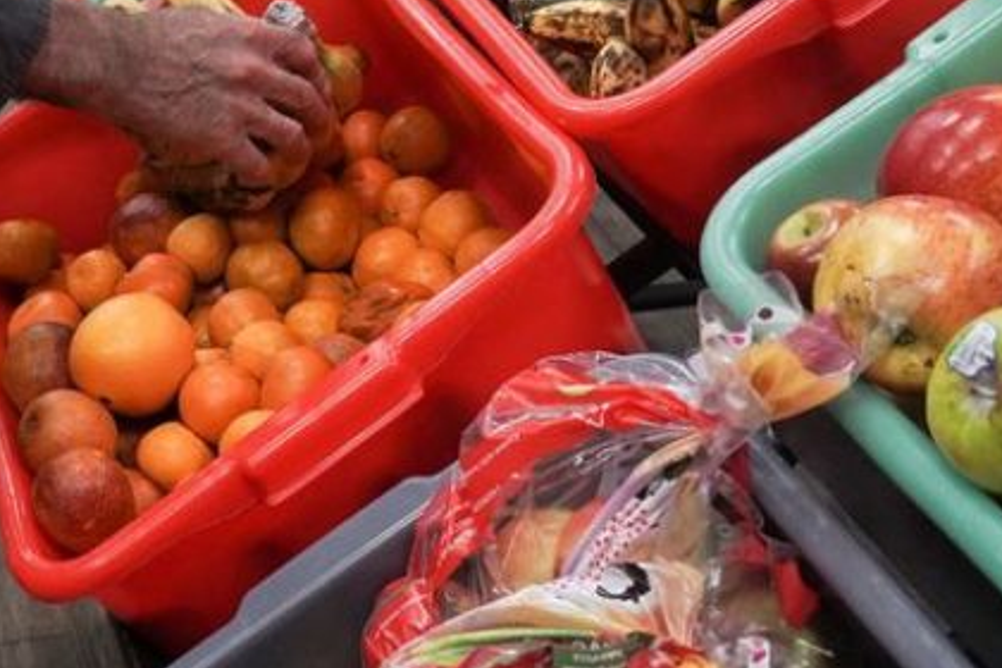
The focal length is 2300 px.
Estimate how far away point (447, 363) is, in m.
1.451
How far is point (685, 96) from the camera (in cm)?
145.0
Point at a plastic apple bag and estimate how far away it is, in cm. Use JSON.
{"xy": [616, 468], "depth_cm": 128.0}
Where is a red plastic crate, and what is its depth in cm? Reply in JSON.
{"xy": [373, 385], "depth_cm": 140.7}
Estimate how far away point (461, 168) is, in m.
1.710
